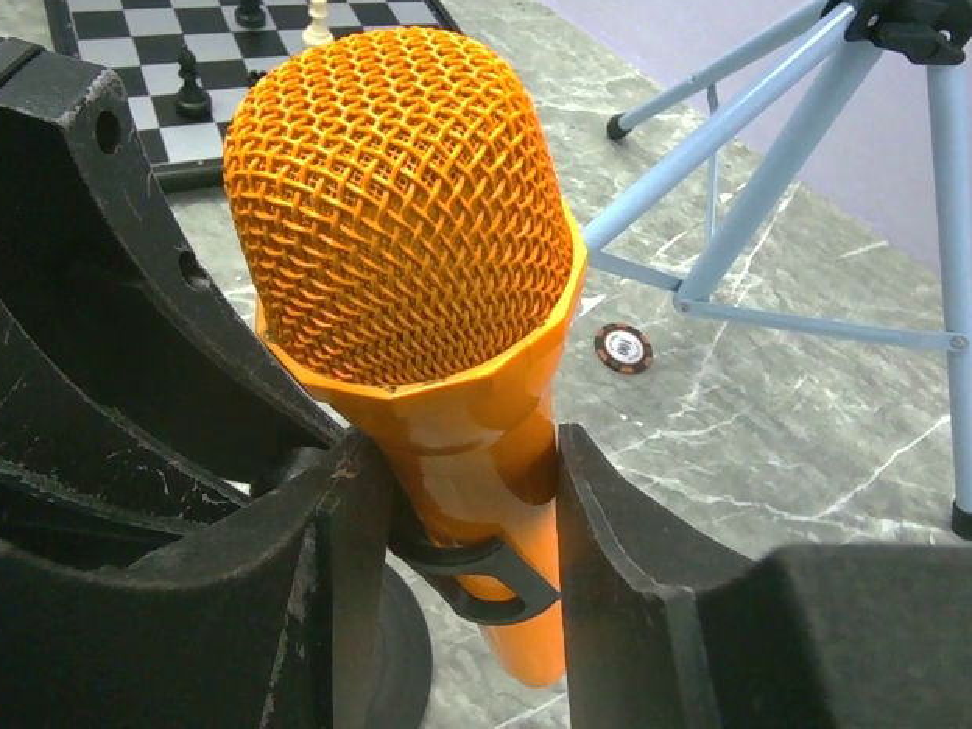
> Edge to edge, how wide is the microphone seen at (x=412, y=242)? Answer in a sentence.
The microphone seen at (x=412, y=242) is roughly 0.045 metres across.
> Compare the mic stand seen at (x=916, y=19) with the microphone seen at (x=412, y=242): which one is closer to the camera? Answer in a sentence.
In this photo, of the mic stand seen at (x=916, y=19) and the microphone seen at (x=412, y=242), the one closer to the camera is the microphone.
